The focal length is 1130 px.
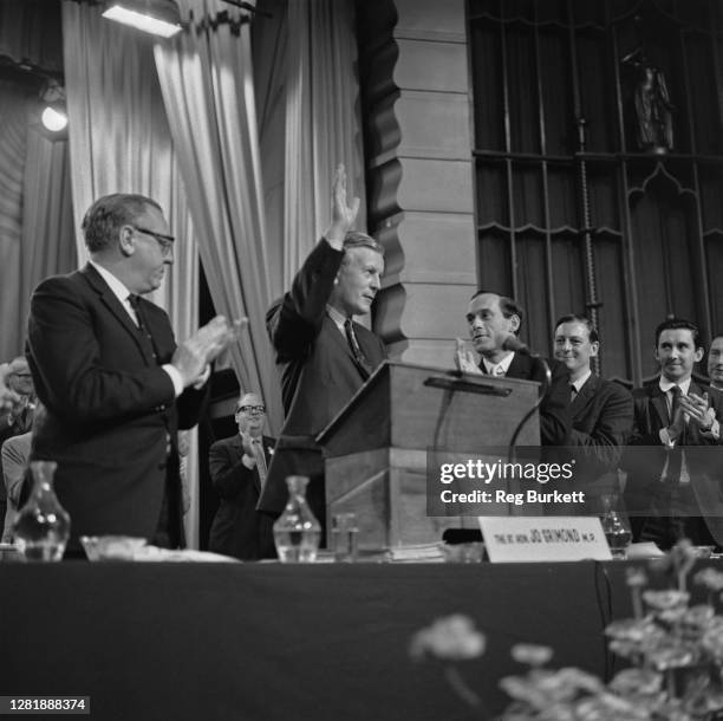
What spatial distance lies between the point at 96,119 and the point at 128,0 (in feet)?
2.36

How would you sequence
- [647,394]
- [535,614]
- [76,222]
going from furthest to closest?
[76,222], [647,394], [535,614]

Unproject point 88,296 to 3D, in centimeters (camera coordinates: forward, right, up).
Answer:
(255, -62, 15)

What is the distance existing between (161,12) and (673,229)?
10.7 ft

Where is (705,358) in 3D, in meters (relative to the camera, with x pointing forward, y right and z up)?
(6.48, 1.98, 0.01)

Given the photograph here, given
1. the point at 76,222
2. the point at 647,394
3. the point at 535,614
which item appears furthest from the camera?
the point at 76,222

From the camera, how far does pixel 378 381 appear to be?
8.36ft

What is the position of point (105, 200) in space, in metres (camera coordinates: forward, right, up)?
(2.75, -0.62, 0.39)

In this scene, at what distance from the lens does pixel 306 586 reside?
2.01 meters

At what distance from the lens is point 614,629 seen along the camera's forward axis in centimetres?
103

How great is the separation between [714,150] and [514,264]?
147cm

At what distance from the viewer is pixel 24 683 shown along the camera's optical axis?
182 centimetres

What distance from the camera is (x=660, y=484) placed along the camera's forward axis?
4.30 metres

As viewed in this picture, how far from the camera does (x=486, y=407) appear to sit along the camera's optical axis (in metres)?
2.68

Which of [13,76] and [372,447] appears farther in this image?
[13,76]

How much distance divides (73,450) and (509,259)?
4.38m

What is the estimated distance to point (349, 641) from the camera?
2016 millimetres

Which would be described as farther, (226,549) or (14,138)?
(14,138)

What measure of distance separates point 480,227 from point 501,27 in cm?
124

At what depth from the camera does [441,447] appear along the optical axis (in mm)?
2578

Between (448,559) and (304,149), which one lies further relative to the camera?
(304,149)

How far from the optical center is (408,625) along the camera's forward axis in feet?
6.80

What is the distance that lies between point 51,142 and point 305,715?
16.1 ft
